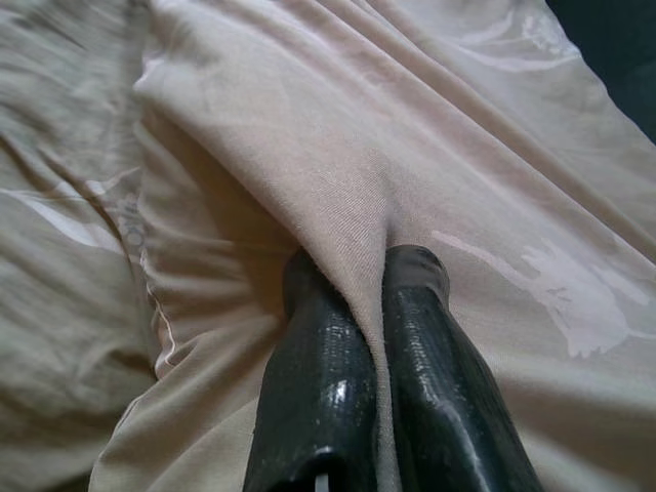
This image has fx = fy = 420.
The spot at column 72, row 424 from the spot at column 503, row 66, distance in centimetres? Roughly 41.2 centimeters.
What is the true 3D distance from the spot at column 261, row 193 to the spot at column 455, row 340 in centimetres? Roughly 5.1 centimeters.
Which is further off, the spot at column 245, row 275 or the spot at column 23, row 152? The spot at column 23, row 152.
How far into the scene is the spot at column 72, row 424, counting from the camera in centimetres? Roughly 25.7 centimeters.
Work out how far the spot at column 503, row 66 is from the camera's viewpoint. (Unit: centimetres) Roughly 33.9 centimeters.
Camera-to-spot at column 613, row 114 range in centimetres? Roughly 32.8 centimeters.
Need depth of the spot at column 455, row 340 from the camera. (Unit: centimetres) Roughly 6.2 centimeters.
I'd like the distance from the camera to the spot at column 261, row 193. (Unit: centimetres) Roughly 9.0 centimeters.
